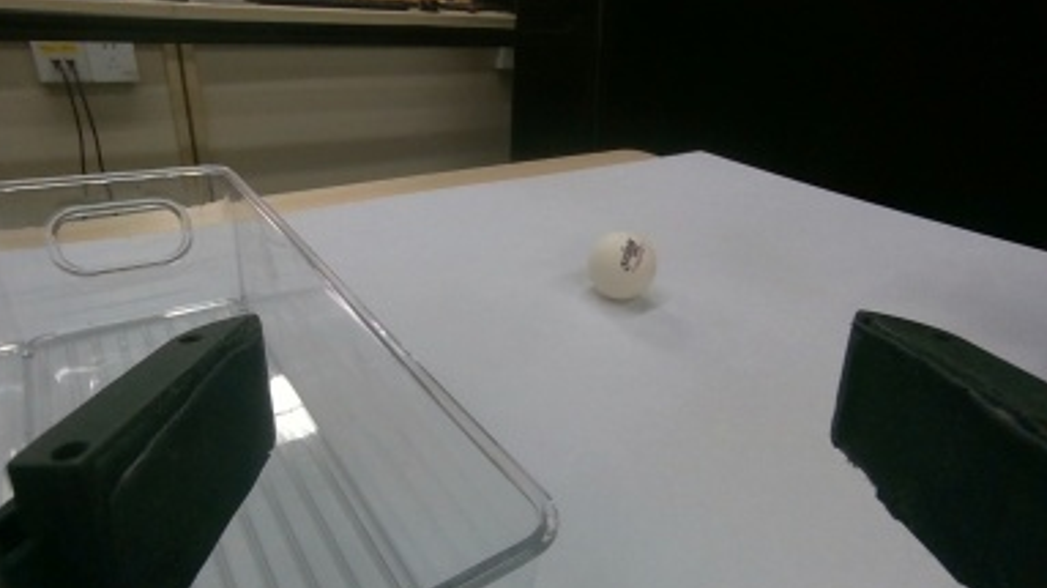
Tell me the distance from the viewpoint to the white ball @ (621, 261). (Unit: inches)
In this image, the depth of the white ball @ (621, 261) is roughly 12.9 in.
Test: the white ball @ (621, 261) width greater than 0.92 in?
Yes
